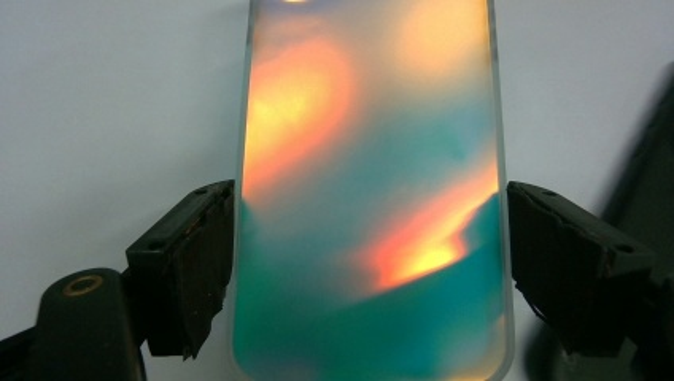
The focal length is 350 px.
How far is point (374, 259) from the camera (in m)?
0.080
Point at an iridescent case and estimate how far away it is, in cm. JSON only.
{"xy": [372, 297], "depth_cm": 8.0}
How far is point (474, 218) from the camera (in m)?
0.082
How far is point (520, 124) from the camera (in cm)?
14.4
